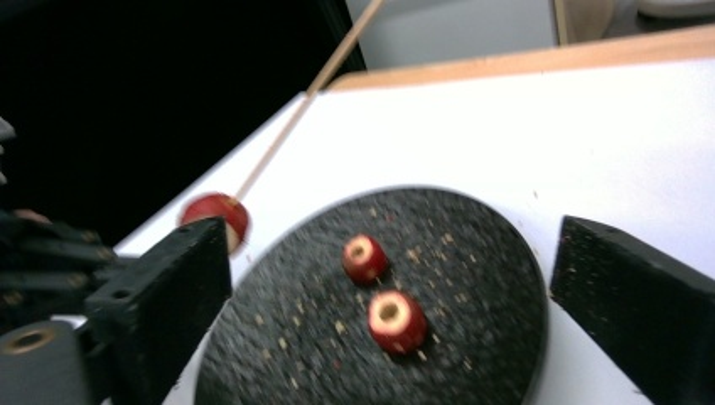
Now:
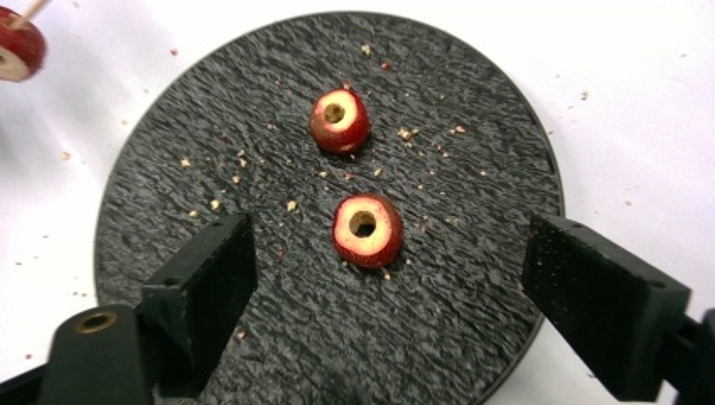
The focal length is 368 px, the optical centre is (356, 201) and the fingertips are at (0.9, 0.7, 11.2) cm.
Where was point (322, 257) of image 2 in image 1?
[371, 362]
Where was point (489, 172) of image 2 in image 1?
[478, 257]
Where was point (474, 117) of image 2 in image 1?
[456, 227]
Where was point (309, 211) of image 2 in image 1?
[354, 328]
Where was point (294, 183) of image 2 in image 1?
[339, 311]
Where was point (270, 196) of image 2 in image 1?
[323, 326]
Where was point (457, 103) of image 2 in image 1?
[442, 224]
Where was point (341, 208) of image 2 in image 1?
[371, 306]
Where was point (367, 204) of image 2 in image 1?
[389, 297]
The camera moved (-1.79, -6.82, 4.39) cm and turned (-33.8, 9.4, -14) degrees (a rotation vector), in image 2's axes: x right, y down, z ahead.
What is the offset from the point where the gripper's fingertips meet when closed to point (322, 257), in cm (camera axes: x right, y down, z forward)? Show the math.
Same point in image 1: (371, 362)
Lens distortion: small
With the camera's turn undone = (371, 362) rotated by (33.8, -9.4, 14) degrees = (299, 129)
Parallax in y = 129 - 257 = -128 px
Pixels from centre = 129 - 201 = -72 px
Depth = (focal length * move down - pixels from centre * move ahead) / parallax = (368 * (-6.82) - (-72) * 4.39) / (-128) = (-2509.76 - (-316.08)) / (-128) = -2193.68 / (-128) = 17.1 cm
Right of the camera = (x - centre x) * depth / focal length = (322 - 356) * 17.1 / 368 = -1.6 cm
Down from the camera = (y - centre y) * depth / focal length = (257 - 201) * 17.1 / 368 = 2.6 cm
From the fingertips = (right, down, depth) - fingertips = (-1.6, 2.6, 17.1) - (0.9, 0.7, 11.2) = (-2.5, 1.9, 5.9) cm
Between the fingers? no
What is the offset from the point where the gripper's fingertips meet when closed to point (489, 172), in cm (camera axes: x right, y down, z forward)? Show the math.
Same point in image 1: (478, 257)
Lens distortion: small
With the camera's turn undone = (478, 257) rotated by (33.8, -9.4, 14) degrees = (429, 55)
Parallax in y = 55 - 172 = -117 px
Pixels from centre = 55 - 201 = -146 px
Depth = (focal length * move down - pixels from centre * move ahead) / parallax = (368 * (-6.82) - (-146) * 4.39) / (-117) = (-2509.76 - (-640.94)) / (-117) = -1868.82 / (-117) = 16.0 cm
Right of the camera = (x - centre x) * depth / focal length = (489 - 356) * 16.0 / 368 = 5.8 cm
Down from the camera = (y - centre y) * depth / focal length = (172 - 201) * 16.0 / 368 = -1.3 cm
From the fingertips = (right, down, depth) - fingertips = (5.8, -1.3, 16.0) - (0.9, 0.7, 11.2) = (4.9, -2.0, 4.8) cm
Between the fingers? no
